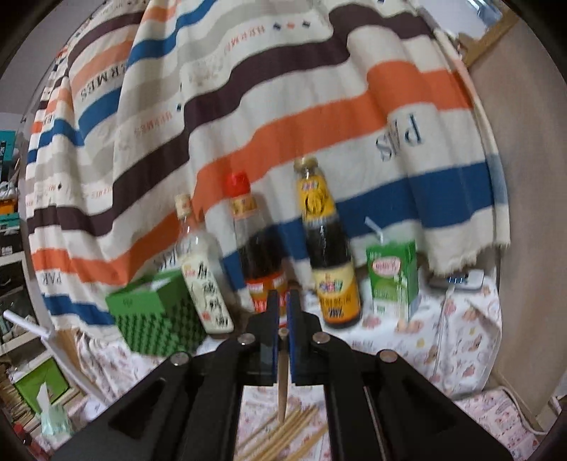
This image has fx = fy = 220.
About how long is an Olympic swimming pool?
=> 50 metres
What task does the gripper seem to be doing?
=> It seems to be picking up or placing thin wooden sticks.
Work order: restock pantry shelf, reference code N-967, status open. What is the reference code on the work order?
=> N-967
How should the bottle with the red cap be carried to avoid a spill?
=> Upright, with a firm grip
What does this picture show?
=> A dark gripper reaches over a floral-patterned surface with thin sticks, several bottles, a green box and a green drink carton, in front of a striped cloth.
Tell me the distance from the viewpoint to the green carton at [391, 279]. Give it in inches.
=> Around 10.4 in.
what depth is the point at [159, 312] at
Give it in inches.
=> Around 11.2 in.
